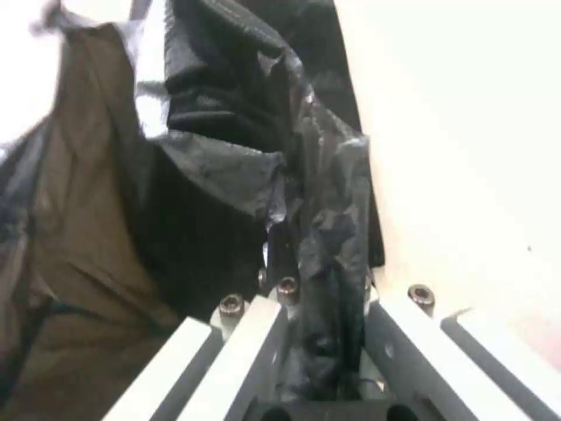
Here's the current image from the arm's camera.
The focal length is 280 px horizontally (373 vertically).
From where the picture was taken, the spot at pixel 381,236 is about 35.2cm away.
